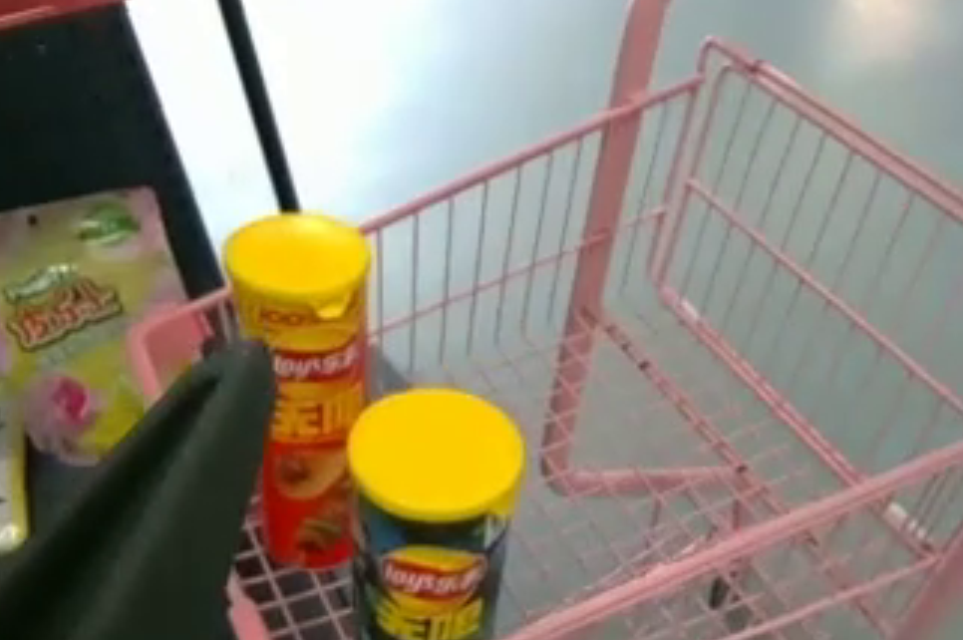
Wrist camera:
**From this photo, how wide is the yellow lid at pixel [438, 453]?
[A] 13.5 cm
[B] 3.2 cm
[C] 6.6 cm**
[C] 6.6 cm

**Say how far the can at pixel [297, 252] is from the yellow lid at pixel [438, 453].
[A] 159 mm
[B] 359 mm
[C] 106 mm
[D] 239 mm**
[A] 159 mm

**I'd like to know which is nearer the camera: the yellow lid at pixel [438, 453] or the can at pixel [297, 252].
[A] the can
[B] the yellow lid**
[B] the yellow lid

